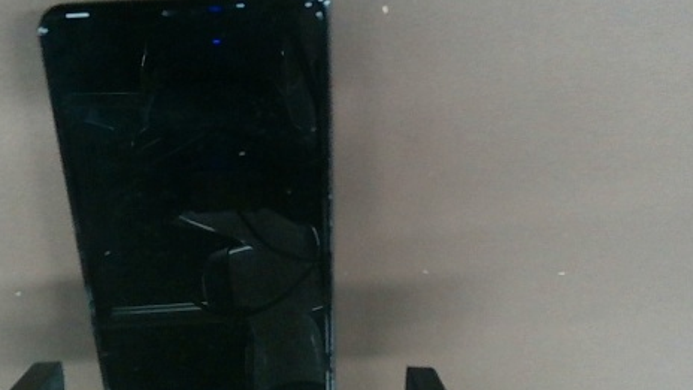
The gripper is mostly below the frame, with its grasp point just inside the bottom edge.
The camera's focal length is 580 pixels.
Distance and direction, both horizontal and vertical, from the gripper's aim to the phone, in m? Count right and up as positive.
=> -0.011, 0.040
How far is the phone from me, looking through this camera, in m?
=> 0.160
